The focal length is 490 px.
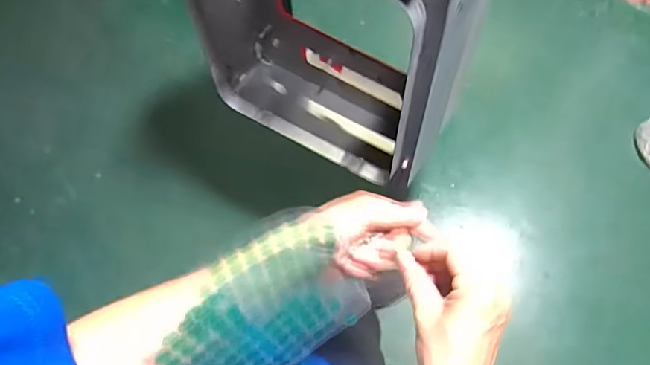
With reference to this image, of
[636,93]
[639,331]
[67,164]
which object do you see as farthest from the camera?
[67,164]

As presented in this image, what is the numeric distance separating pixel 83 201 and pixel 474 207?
1103 millimetres

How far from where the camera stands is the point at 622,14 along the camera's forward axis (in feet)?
4.600

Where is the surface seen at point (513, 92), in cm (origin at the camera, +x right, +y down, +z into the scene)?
(63.0, -30.2, 156.6)

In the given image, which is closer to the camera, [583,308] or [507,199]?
[583,308]

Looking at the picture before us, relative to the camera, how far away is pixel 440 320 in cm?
32.5

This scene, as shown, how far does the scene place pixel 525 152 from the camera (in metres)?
1.516

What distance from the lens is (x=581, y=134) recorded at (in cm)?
143.0

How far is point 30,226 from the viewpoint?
1.582m

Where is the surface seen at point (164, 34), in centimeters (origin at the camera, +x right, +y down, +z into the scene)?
(-45.1, -43.2, 160.2)

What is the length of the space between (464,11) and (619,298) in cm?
98.8

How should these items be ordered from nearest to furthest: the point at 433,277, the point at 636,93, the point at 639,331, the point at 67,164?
the point at 433,277
the point at 639,331
the point at 636,93
the point at 67,164

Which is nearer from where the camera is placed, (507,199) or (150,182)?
(507,199)

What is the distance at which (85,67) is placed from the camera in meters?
1.682

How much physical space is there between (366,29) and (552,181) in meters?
0.740

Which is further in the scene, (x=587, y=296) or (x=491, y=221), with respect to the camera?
(x=491, y=221)

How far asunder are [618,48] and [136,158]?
149.6 cm

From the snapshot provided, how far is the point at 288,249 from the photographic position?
1.290ft

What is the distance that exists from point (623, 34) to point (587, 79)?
0.540 feet

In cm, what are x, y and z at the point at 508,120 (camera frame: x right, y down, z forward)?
(61.3, -21.0, 156.1)

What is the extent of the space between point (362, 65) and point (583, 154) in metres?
0.933

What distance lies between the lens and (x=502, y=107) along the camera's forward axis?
1574mm

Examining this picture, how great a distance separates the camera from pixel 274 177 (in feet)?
5.141
